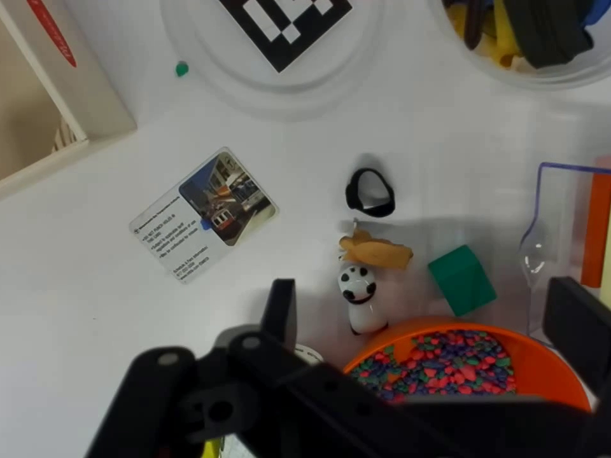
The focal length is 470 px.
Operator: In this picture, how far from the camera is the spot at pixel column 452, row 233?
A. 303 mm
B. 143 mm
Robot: A
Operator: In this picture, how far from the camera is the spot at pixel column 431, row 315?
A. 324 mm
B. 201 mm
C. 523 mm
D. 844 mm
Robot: A
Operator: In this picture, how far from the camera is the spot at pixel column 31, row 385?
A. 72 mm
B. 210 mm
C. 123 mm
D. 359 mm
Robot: D
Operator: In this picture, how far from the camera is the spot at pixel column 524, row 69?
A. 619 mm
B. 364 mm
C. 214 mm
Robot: C
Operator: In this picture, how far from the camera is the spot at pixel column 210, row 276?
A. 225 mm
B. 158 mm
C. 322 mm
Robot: C
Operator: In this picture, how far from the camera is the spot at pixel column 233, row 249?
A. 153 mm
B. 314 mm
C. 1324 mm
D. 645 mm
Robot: B
